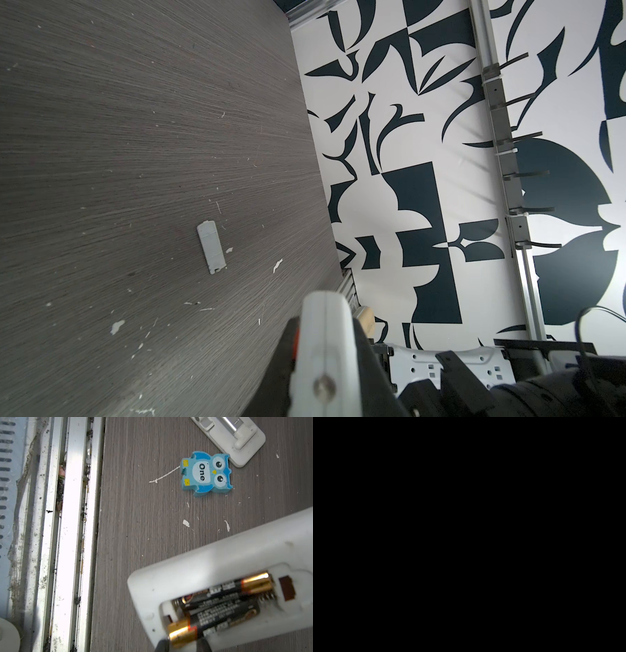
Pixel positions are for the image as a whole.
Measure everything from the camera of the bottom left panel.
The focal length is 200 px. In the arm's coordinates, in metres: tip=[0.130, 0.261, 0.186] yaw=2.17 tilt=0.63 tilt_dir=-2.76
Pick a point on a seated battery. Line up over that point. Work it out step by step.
Seated battery: at (233, 586)
Spot straight below the gripper: (181, 648)
Error right in the image ≈ 0.021 m
Error up in the image ≈ 0.027 m
Image right, in the arm's axes = (cos(yaw), sin(yaw)) = (cos(2.17), sin(2.17)) = (-0.564, 0.826)
Image up, in the arm's axes = (-sin(yaw), cos(yaw)) = (-0.826, -0.564)
Move = error right * image right + error up * image up = 0.021 * (-0.564, 0.826) + 0.027 * (-0.826, -0.564) = (-0.034, 0.002) m
New position = tip + move = (0.130, 0.261) + (-0.034, 0.002) = (0.096, 0.263) m
Distance to move = sqrt((-0.034)^2 + 0.002^2) = 0.034 m
Lined up to begin with (within 0.02 m)? 0.034 >= 0.02, so no
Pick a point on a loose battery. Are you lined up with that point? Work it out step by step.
Loose battery: at (215, 616)
Spot straight below the gripper: (181, 648)
Error right in the image ≈ 0.014 m
Error up in the image ≈ 0.015 m
Image right, in the arm's axes = (cos(yaw), sin(yaw)) = (cos(2.17), sin(2.17)) = (-0.564, 0.826)
Image up, in the arm's axes = (-sin(yaw), cos(yaw)) = (-0.826, -0.564)
Move = error right * image right + error up * image up = 0.014 * (-0.564, 0.826) + 0.015 * (-0.826, -0.564) = (-0.020, 0.003) m
New position = tip + move = (0.130, 0.261) + (-0.020, 0.003) = (0.110, 0.264) m
Distance to move = sqrt((-0.020)^2 + 0.003^2) = 0.02022 m
Lined up (within 0.02 m)? 0.02022 >= 0.02, so no
